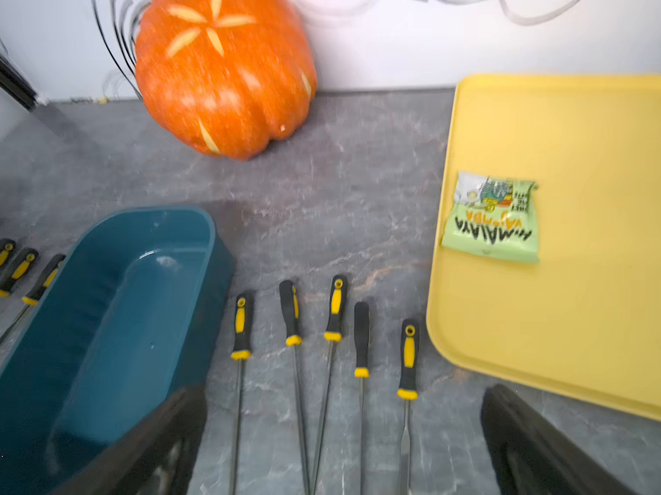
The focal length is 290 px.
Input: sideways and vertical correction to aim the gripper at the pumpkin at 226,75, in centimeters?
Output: left by 13.5cm, up by 8.9cm
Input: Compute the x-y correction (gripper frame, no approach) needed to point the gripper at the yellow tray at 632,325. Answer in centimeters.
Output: right by 23.9cm, down by 8.5cm
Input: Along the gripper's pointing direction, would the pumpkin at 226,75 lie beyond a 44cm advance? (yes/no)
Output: no
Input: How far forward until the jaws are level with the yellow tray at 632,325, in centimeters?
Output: about 12.5cm
